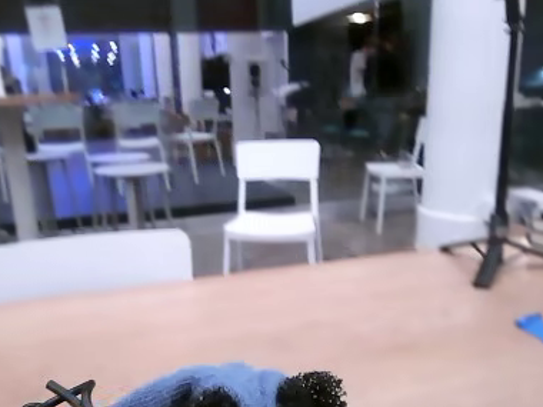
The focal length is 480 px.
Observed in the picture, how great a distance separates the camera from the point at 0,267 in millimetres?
840

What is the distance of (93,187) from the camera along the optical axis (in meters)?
2.96

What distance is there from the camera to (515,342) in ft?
2.18

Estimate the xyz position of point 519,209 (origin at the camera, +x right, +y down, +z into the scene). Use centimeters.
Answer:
(136.4, 3.6, 283.3)

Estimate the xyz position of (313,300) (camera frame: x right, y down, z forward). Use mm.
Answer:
(70, 163, 813)

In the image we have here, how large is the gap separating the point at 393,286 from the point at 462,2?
1.87 m

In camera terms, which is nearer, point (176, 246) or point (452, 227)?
point (176, 246)

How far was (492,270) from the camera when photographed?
863 mm

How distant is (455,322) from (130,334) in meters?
0.48

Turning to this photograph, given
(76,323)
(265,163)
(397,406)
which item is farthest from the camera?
(265,163)

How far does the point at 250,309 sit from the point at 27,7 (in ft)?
9.03

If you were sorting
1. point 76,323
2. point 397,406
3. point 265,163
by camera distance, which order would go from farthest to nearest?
point 265,163, point 76,323, point 397,406

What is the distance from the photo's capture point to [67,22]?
2866mm

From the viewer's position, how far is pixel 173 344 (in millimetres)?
680

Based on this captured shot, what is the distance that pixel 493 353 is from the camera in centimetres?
63.9

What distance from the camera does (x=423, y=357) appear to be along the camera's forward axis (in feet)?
2.07

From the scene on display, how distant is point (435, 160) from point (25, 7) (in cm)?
244.3

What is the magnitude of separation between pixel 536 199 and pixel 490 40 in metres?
0.99

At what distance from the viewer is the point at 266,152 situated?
92.58 inches

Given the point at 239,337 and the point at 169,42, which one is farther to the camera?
the point at 169,42

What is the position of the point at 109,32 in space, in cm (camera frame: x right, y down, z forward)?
(-100.2, -105.8, 297.1)

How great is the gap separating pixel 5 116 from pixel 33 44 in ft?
3.13

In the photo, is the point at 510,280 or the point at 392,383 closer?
the point at 392,383
